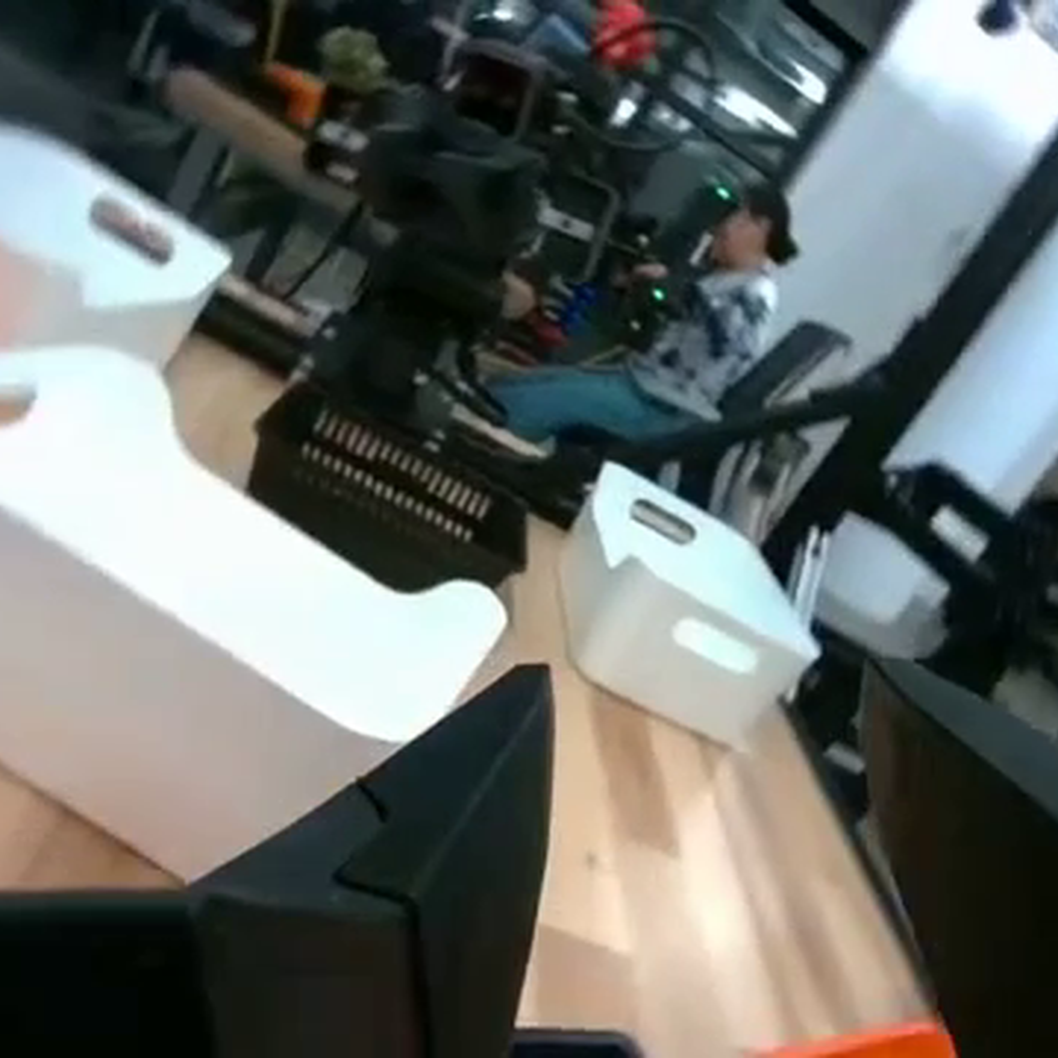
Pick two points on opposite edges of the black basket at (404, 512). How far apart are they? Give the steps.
Actual size: about 15.4 cm
Edge pixels: (256, 424), (508, 576)
Apparent size = sqrt((508 - 256)^2 + (576 - 424)^2) = 294 px
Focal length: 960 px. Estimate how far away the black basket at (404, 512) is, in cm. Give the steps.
Distance from the camera = focal length * actual size / apparent size = 960 * 15.4 / 294 = 50.3 cm
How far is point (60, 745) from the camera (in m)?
0.280
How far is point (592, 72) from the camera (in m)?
0.607
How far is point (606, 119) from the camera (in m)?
0.609
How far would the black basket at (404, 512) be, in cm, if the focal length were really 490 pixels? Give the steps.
Distance from the camera = focal length * actual size / apparent size = 490 * 15.4 / 294 = 25.7 cm
